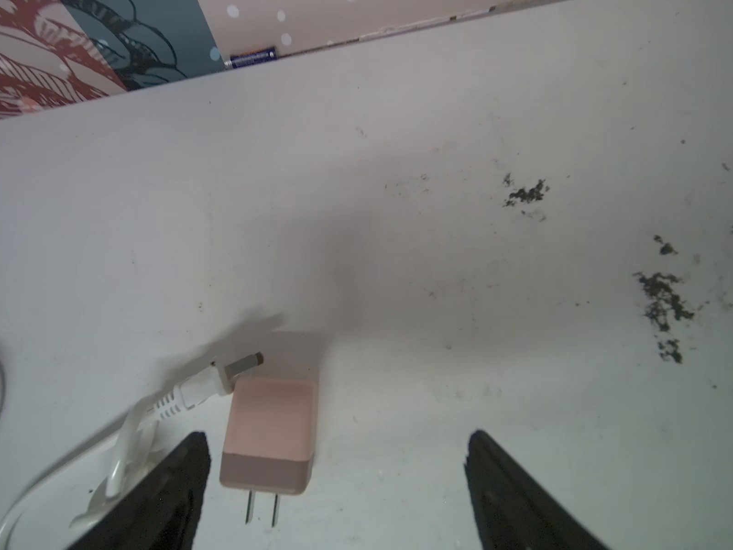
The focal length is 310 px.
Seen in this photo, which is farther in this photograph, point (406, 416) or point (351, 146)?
point (351, 146)

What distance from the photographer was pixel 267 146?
21.1cm

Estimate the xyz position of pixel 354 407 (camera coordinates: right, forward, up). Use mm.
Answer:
(-7, 171, -68)

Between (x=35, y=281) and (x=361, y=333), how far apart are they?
0.22 metres

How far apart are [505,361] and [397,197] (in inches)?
4.34

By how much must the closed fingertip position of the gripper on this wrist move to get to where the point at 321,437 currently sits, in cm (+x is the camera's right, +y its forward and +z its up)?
(-1.5, 7.2, -3.3)

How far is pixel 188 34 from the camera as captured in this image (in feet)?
0.74

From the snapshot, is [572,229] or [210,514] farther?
[572,229]

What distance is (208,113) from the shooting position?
0.22 meters

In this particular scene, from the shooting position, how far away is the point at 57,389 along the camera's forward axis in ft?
0.55

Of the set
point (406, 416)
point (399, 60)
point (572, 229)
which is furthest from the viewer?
point (399, 60)

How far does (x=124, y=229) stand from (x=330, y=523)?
0.21 metres

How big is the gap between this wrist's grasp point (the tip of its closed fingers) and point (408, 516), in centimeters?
9.6

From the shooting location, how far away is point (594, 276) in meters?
0.19

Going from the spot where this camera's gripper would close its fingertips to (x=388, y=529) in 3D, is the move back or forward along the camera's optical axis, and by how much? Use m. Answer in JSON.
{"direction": "forward", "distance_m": 0.063}

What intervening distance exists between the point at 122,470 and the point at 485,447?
16.1 centimetres

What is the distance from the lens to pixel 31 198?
19.8 centimetres

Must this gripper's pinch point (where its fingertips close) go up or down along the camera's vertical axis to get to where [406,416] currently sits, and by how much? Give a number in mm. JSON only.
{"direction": "down", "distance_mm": 22}

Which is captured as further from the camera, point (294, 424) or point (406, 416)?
point (406, 416)

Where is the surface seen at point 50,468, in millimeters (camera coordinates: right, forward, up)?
(-177, 158, -102)

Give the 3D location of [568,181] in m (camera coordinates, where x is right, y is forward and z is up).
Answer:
(0.126, 0.207, 0.056)

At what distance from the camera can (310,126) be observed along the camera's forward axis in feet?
0.71

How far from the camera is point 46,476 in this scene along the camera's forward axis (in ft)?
0.51

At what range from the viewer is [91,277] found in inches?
7.28

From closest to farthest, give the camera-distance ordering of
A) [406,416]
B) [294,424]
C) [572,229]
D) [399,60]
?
[294,424]
[406,416]
[572,229]
[399,60]

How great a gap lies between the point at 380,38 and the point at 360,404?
0.811 feet

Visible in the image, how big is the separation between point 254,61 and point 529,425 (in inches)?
12.06
